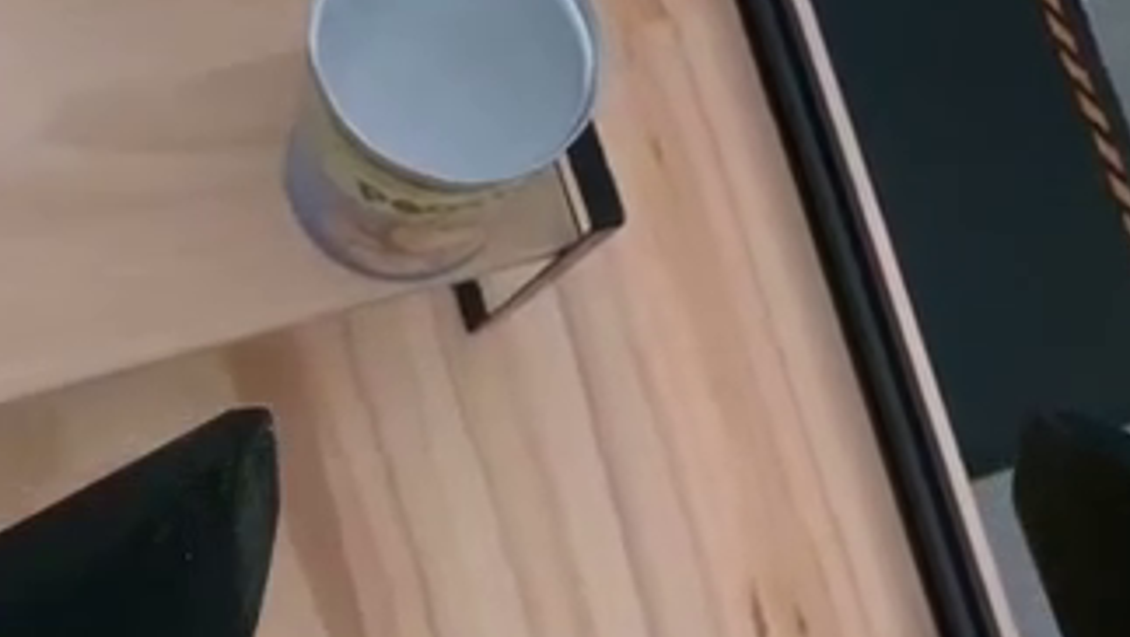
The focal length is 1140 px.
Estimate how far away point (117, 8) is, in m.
0.337
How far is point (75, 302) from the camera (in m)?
0.313
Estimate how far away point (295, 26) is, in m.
0.351
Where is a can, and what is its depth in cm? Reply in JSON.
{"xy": [453, 19], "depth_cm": 25.8}
